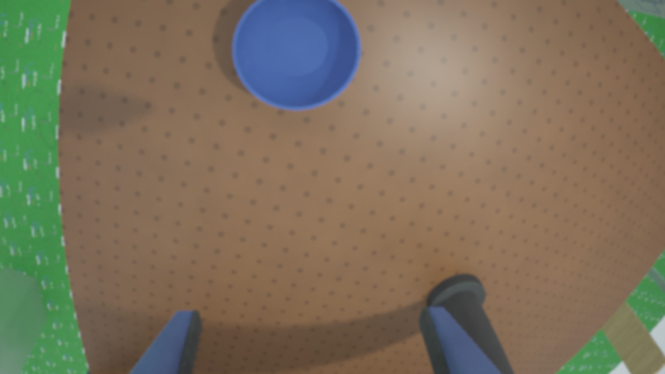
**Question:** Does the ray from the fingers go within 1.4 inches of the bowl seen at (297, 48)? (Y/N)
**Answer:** N

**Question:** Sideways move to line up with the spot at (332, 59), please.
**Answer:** Right 1.1 inches

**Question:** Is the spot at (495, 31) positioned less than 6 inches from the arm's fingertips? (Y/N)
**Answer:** N

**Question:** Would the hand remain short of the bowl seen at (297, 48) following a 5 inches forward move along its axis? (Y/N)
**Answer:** Y

